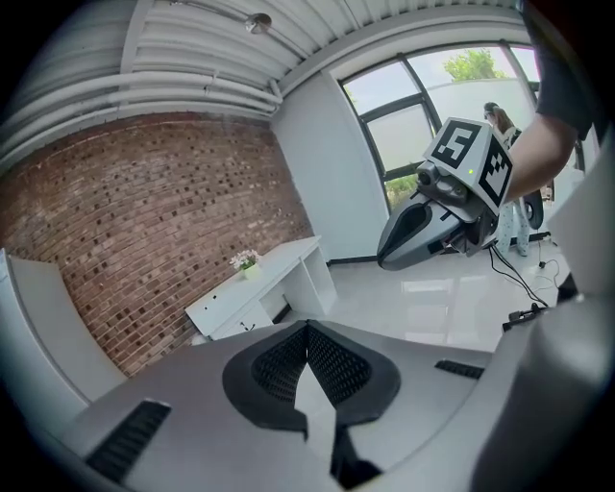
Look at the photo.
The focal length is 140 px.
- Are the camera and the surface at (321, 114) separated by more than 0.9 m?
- yes
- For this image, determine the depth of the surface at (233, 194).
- 1.09 m
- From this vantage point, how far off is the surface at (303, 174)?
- 1.84 m
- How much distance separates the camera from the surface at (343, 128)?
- 1.46 m
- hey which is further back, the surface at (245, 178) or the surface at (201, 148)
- the surface at (245, 178)
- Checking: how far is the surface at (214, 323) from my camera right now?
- 0.49 m
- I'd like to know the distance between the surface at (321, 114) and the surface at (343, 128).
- 0.34 m
